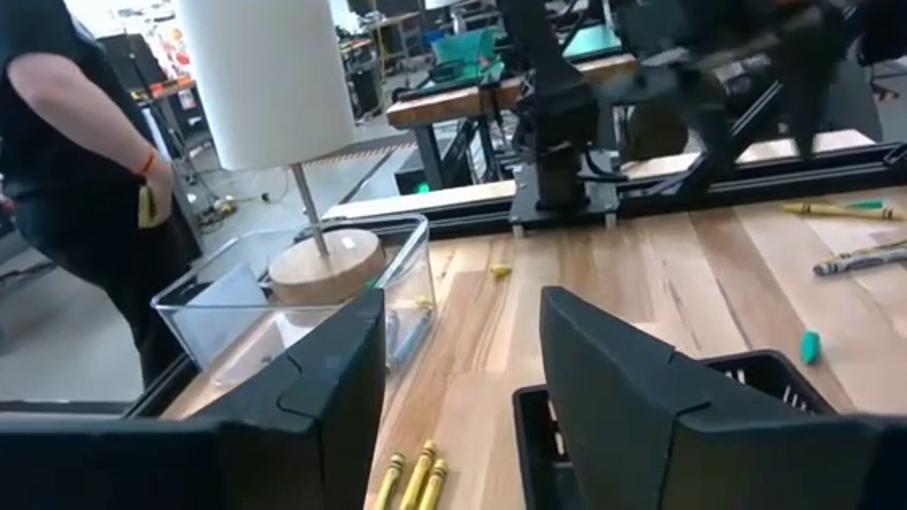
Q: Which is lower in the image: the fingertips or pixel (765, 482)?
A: pixel (765, 482)
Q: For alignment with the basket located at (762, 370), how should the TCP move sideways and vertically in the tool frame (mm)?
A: 187 millimetres to the right / 126 millimetres down
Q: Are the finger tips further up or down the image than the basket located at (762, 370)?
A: up
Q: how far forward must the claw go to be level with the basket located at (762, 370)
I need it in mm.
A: around 156 millimetres
